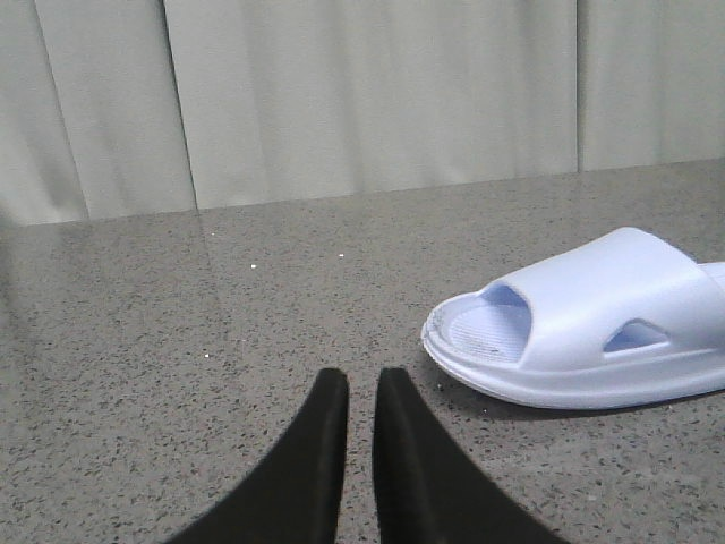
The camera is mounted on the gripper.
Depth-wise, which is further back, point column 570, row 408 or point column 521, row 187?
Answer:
Point column 521, row 187
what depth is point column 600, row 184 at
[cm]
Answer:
58.8 centimetres
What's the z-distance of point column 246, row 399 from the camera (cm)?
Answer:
28.9 centimetres
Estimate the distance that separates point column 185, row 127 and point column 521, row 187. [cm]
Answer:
36.9 centimetres
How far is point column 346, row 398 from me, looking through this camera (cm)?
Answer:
9.8 centimetres
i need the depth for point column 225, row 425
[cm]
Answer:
27.1 centimetres
